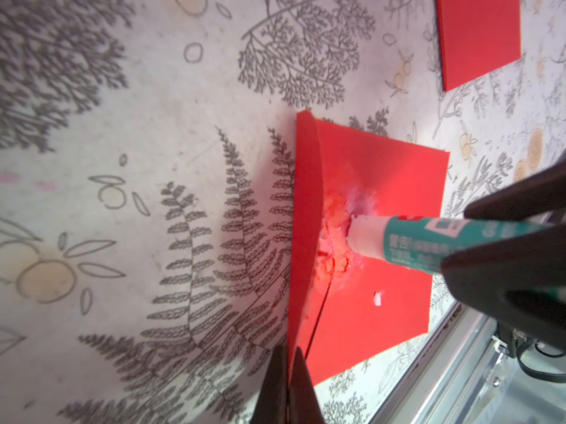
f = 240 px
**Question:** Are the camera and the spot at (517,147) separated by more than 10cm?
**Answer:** Yes

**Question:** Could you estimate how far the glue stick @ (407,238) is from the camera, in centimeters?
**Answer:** 7.9cm

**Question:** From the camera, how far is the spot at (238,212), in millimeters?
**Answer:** 81mm

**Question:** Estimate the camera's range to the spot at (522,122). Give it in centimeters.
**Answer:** 19.0cm

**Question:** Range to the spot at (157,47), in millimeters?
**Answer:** 67mm

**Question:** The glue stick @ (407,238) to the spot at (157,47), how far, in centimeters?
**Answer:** 9.2cm

